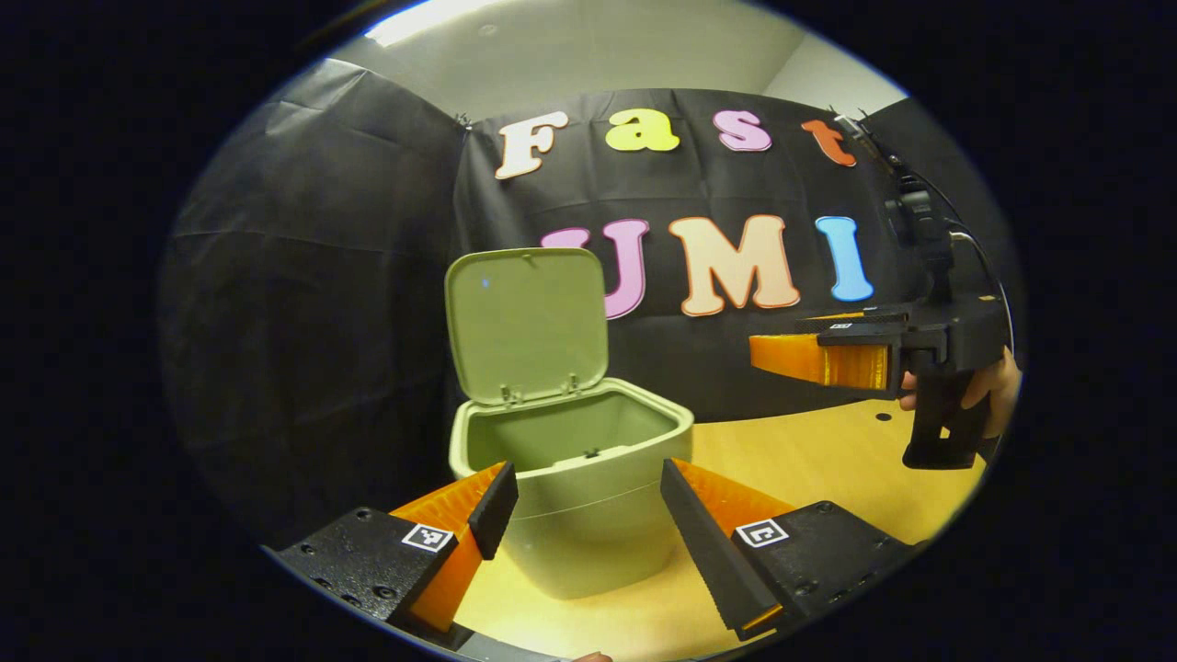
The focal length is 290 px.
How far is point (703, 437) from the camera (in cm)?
58.9
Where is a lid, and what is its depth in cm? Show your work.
Position in the image: (525, 292)
Opposite edges: (448, 331), (605, 317)
Size in pixels = √((605 − 448)² + (331 − 317)²) = 158 px
True size ≈ 19.1 cm
Distance from the camera = focal length × true size ÷ size in pixels = 290 × 19.1 ÷ 158 = 35.1 cm
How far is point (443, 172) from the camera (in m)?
0.74
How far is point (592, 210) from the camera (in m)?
0.75
